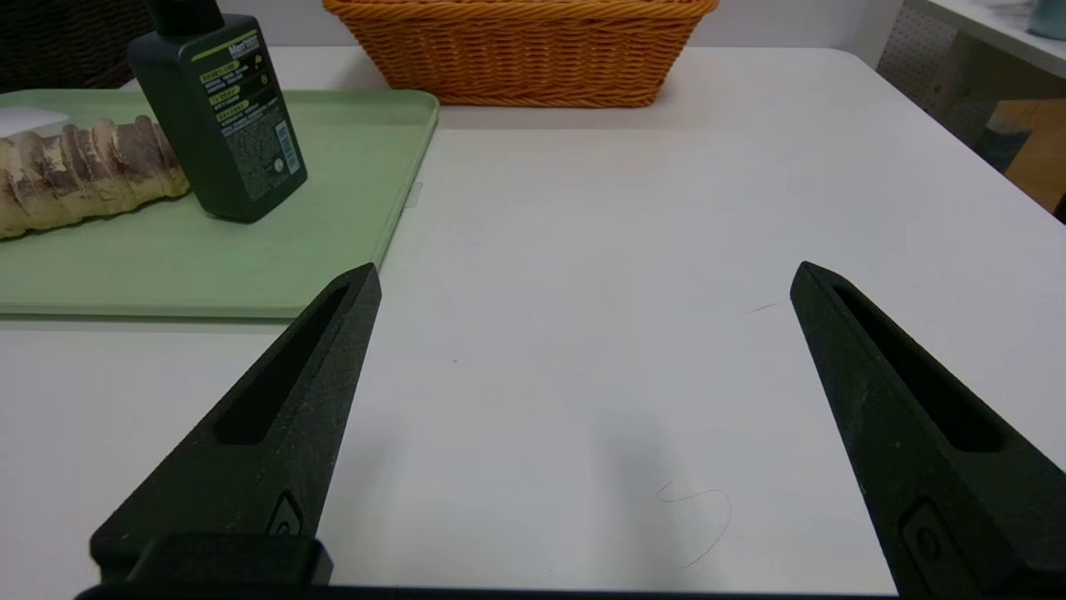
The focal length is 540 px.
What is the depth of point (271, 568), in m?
0.05
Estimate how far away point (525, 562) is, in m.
0.18
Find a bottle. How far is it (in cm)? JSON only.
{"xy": [221, 126], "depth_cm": 28.6}
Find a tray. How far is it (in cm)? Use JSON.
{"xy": [250, 276], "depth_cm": 28.8}
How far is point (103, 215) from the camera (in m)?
0.33
